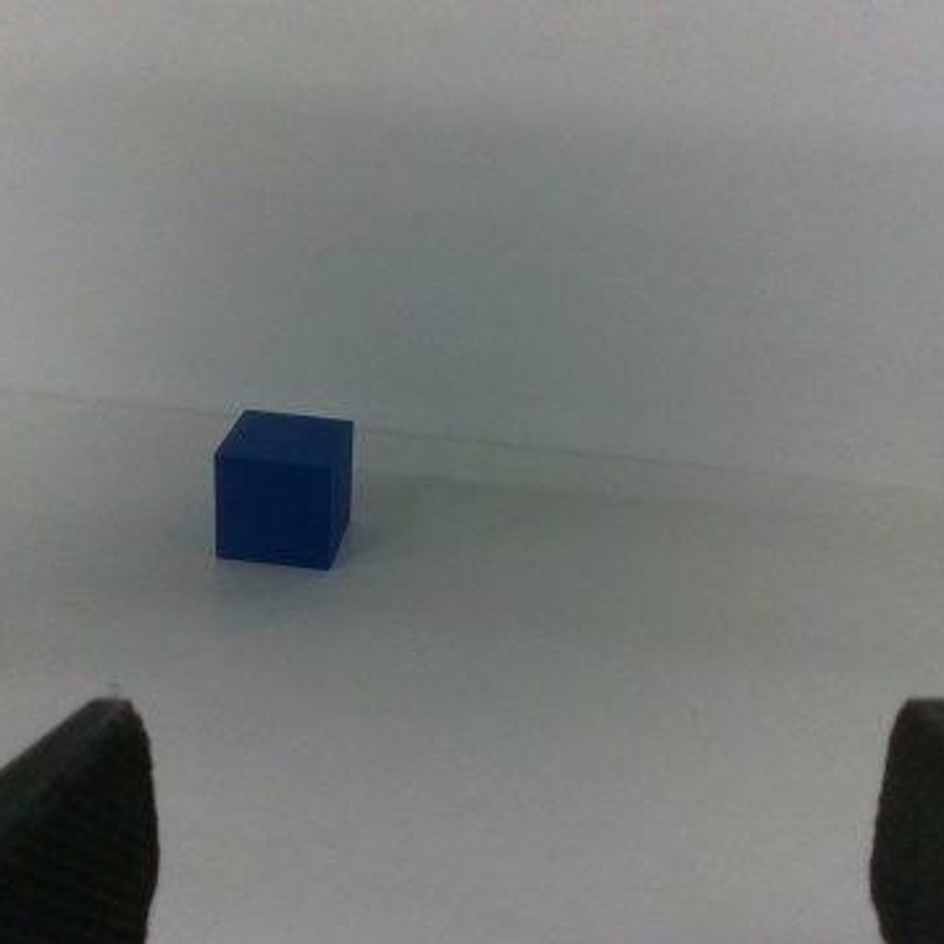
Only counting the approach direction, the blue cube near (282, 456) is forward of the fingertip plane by 37 cm.
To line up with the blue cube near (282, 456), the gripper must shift left.
